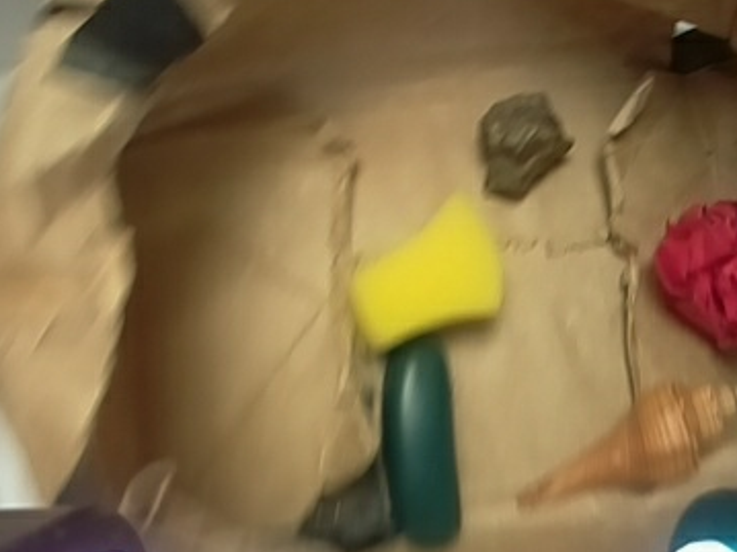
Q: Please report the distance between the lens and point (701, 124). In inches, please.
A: 11.1 inches
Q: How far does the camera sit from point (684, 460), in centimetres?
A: 22.6 centimetres
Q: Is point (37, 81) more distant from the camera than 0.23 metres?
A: no
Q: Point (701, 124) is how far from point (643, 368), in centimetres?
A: 10.9 centimetres
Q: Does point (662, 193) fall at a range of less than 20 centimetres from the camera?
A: no
